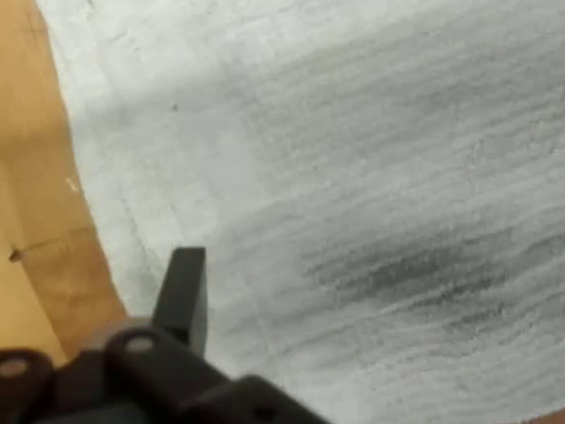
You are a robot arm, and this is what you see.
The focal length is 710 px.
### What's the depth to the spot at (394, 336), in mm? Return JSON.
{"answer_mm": 239}

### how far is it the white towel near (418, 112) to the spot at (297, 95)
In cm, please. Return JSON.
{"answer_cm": 3.7}

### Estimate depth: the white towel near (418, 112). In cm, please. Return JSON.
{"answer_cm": 21.4}

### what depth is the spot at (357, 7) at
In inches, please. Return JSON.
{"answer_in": 8.2}

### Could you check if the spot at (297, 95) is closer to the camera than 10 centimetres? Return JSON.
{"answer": false}

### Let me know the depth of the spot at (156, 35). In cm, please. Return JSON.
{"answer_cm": 22.3}

